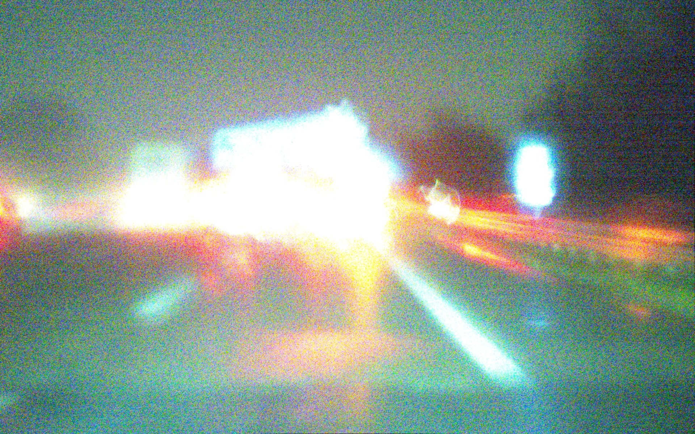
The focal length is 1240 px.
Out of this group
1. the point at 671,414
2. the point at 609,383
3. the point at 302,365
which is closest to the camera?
the point at 671,414

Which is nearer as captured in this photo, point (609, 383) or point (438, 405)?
point (438, 405)

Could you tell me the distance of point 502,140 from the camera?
3921 centimetres

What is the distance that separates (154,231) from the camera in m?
58.1

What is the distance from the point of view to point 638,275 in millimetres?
19522

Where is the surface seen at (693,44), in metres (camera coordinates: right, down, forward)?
(8.28, -3.97, 29.47)

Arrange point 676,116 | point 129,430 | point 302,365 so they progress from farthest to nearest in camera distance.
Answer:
1. point 676,116
2. point 302,365
3. point 129,430

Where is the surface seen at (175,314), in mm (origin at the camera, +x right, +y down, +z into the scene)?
(-2226, 1327, 16296)

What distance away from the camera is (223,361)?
11.2 metres

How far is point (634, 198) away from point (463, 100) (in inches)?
241

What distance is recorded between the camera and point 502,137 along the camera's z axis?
39.1 m

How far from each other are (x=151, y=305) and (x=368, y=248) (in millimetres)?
17752

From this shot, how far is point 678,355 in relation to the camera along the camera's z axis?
38.8 ft

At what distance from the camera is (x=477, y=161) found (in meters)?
39.3

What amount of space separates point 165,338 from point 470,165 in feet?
89.6

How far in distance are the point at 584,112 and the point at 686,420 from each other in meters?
31.1

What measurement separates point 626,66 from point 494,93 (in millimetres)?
4123

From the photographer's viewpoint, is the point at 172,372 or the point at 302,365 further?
the point at 302,365

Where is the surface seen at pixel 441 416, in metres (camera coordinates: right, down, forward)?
(0.68, 1.42, 8.67)

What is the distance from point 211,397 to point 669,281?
10.9 metres

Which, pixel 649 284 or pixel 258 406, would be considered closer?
pixel 258 406

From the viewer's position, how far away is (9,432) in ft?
26.8

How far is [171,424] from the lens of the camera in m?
8.44
